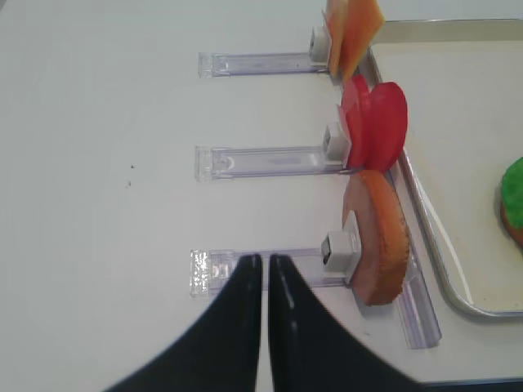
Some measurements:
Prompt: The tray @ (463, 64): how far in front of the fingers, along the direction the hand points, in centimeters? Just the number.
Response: 36.4

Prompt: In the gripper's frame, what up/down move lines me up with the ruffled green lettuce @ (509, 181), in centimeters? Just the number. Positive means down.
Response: 4.9

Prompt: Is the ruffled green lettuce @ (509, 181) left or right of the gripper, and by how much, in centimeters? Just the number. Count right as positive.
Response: 19.6

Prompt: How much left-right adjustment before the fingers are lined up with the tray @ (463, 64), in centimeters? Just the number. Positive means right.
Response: 22.9

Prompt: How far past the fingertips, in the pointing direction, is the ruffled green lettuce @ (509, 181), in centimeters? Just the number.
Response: 19.2

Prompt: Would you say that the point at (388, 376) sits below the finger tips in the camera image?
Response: yes

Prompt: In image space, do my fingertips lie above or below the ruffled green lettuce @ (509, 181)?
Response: below

